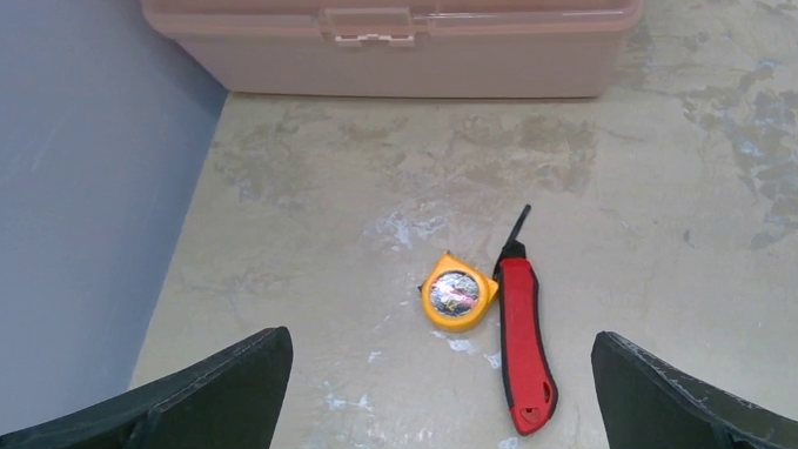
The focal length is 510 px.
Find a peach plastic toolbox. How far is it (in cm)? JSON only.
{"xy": [304, 33], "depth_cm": 42.4}
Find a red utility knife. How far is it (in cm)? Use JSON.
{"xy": [530, 386], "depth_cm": 39.0}
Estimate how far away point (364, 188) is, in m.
0.492
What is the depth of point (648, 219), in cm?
45.1
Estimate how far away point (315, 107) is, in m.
0.534
